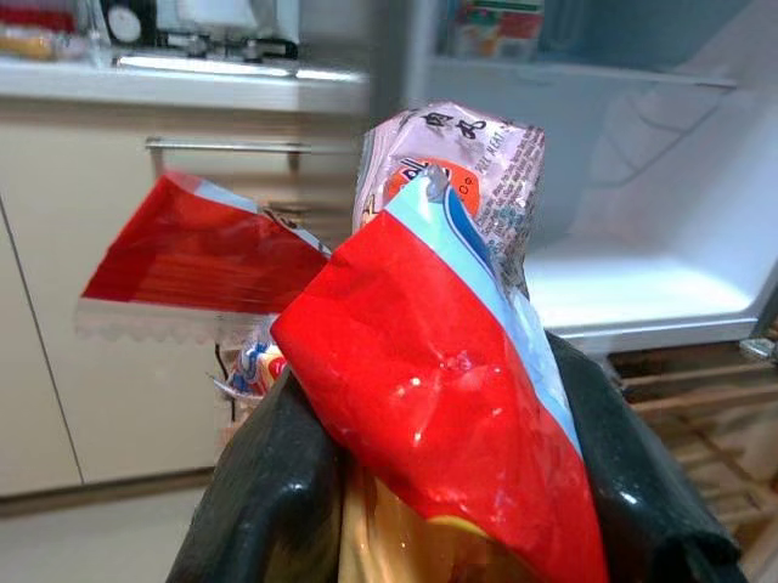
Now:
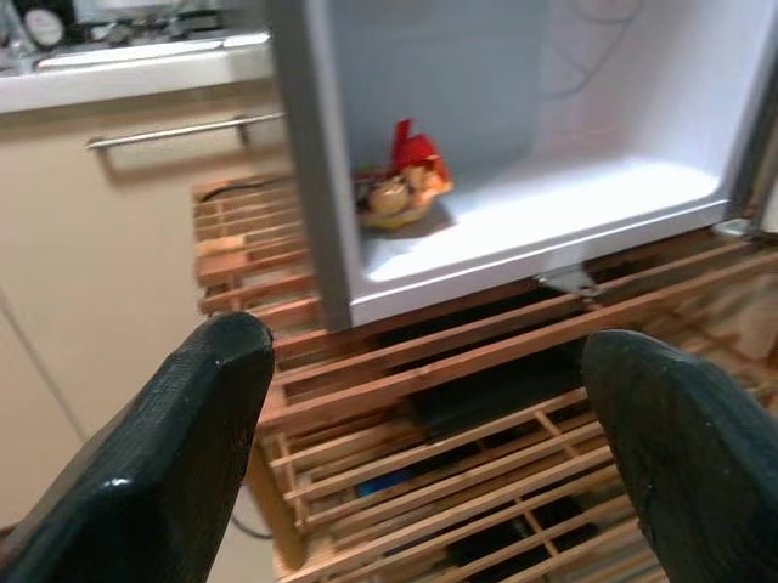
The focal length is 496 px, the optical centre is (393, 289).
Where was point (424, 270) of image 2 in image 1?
hidden
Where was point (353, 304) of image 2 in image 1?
hidden
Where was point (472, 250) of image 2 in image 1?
hidden
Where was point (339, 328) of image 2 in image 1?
hidden
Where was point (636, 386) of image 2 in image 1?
on the gripper
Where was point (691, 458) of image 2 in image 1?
on the gripper
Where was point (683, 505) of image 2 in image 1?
on the gripper
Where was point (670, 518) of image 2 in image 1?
on the gripper
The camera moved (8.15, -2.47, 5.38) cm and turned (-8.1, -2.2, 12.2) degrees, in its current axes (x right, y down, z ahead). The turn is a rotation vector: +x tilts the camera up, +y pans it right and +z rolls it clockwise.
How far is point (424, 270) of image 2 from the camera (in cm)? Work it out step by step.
Same point in image 1: hidden, so can't triangulate
Estimated depth ~ 36.0 cm
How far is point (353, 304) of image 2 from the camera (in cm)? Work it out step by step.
Same point in image 1: hidden, so can't triangulate
Estimated depth ~ 34.6 cm
